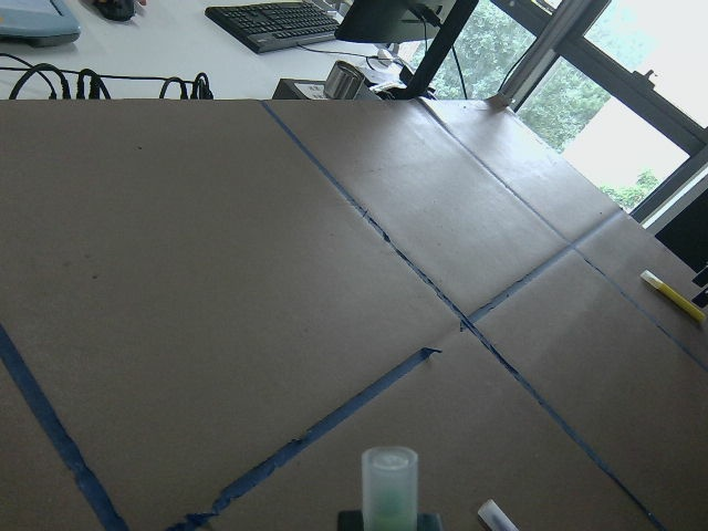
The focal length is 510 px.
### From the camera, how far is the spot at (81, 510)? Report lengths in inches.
10.8

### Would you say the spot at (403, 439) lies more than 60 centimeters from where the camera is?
No

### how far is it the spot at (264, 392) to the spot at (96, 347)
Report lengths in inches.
4.7

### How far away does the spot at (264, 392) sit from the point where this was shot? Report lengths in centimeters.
38.2

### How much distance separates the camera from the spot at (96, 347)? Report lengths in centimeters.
34.3

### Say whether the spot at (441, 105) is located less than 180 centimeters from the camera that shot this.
Yes

